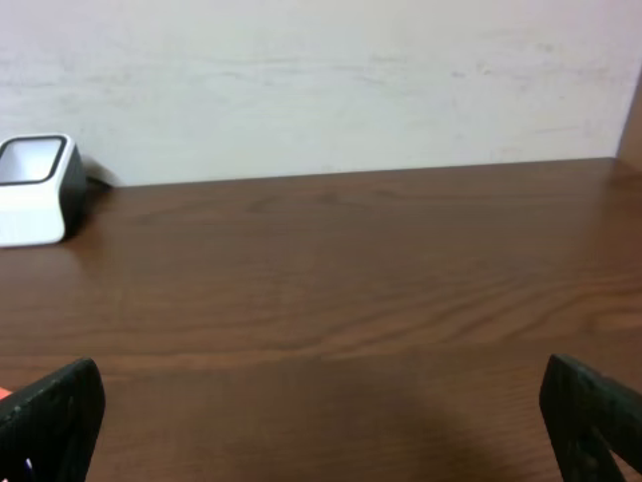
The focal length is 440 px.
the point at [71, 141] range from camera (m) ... 0.49
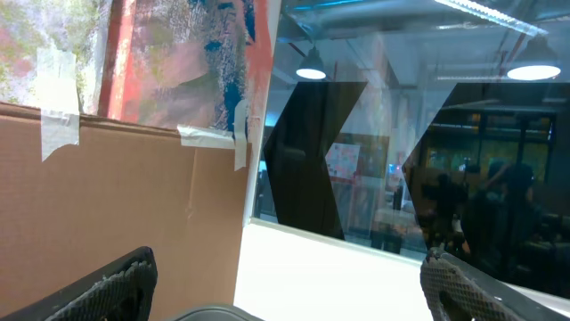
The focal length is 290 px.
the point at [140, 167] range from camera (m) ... 0.56
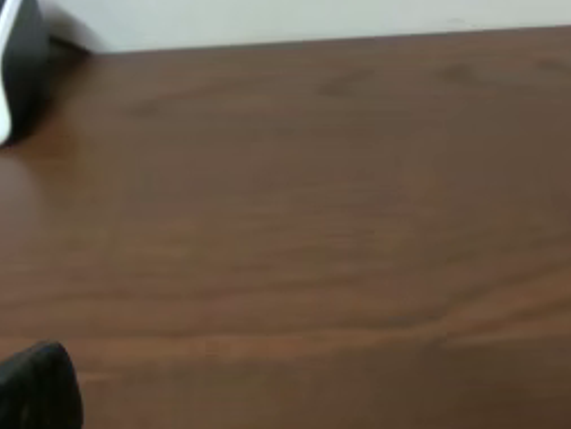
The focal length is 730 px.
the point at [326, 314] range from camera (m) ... 0.35
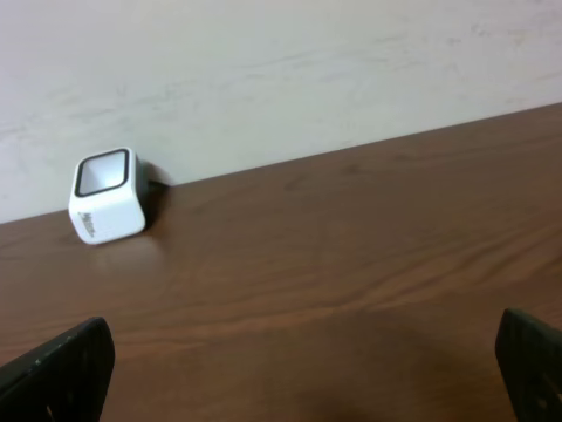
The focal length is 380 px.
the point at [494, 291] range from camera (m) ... 0.31
